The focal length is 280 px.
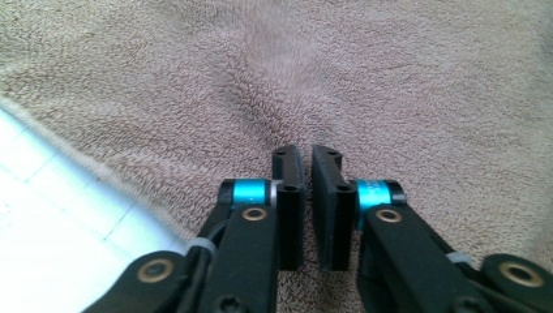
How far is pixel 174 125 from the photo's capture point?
115 mm

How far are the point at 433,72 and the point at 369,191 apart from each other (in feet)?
0.368

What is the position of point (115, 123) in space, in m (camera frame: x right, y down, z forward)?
(-0.065, -0.013, 0.113)

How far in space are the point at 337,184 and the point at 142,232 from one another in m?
0.074

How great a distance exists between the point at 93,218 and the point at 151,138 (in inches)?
1.58

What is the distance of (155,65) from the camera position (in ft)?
0.459

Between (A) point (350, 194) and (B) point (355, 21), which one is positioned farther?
(B) point (355, 21)

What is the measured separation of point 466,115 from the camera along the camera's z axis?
13.4cm

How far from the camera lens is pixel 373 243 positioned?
67 mm

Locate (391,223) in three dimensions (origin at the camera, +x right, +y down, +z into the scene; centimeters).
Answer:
(2.8, 1.6, 6.8)

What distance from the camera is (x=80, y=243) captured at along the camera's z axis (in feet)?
0.351

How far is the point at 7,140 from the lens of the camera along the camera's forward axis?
130 mm

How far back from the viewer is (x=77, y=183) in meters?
0.119

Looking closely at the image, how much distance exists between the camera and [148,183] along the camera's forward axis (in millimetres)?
95

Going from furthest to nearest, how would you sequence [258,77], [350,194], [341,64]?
[341,64], [258,77], [350,194]

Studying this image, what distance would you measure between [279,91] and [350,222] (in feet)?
0.234

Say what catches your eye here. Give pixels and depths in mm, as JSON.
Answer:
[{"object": "towel", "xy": [391, 78], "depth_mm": 151}]
